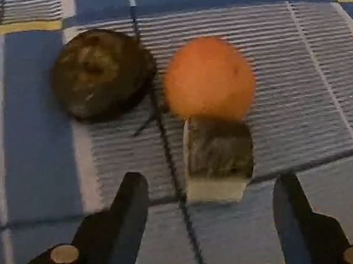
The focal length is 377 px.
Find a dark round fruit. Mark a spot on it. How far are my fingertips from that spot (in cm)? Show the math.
Where the fingertips would meet: at (207, 180), depth ≈ 13.1 cm
Dark round fruit: at (101, 76), depth ≈ 15.5 cm
Forward = object depth - fingertip depth = 15.5 - 13.1 = 2.4 cm
Right of the fingertips ≈ -4.5 cm
Down from the fingertips ≈ -3.8 cm
Straight-line distance = √(forward² + right² + down²) = √(2.4² + (-4.5)² + (-3.8)²) = 6.4 cm
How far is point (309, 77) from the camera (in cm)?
20.2
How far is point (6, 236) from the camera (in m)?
0.128
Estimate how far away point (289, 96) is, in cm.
19.2
